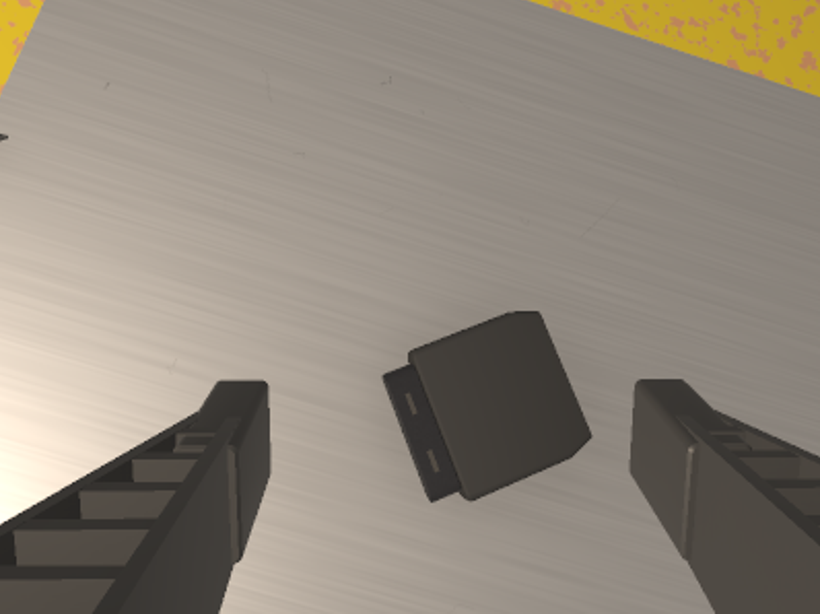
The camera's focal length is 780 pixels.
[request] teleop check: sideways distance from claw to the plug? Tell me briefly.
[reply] 8 millimetres right to line up with the plug.
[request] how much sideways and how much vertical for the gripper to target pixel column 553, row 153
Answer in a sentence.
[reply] Translate 27 millimetres right and 48 millimetres up.
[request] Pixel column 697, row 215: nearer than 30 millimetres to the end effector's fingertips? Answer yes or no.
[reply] No.
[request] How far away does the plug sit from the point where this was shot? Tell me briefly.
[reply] Looks like 162 millimetres.
